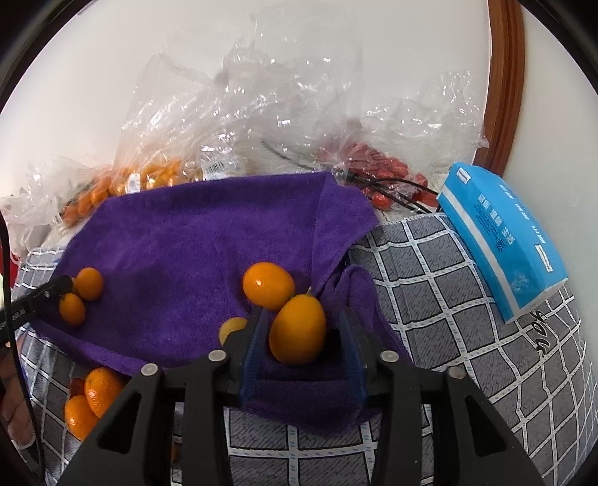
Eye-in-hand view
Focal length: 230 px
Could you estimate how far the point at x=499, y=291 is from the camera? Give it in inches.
5.6
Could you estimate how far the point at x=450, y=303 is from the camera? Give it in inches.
6.0
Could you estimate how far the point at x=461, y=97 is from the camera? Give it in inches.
8.1
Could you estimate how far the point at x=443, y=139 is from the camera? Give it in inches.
10.4
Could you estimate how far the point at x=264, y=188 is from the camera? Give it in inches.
9.2
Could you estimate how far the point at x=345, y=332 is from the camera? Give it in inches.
3.9
